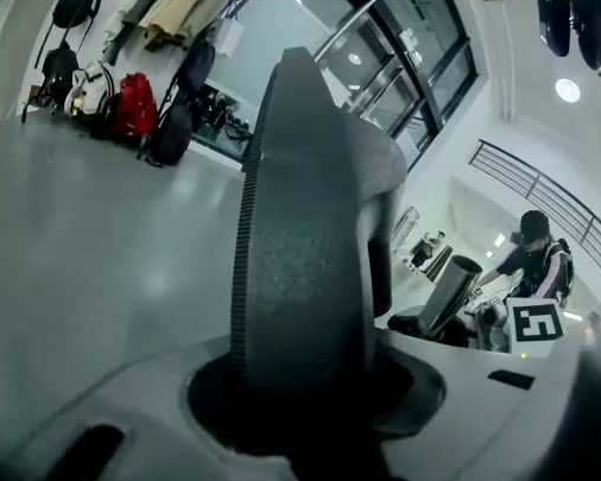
What's the camera depth reading for pixel (x=429, y=265)?
=> roughly 22.5 feet
What distance separates pixel (x=384, y=74) from the camera?
=> roughly 5.6 feet
Pixel (x=206, y=112) closer than pixel (x=428, y=198)? Reply YES or NO.
=> YES
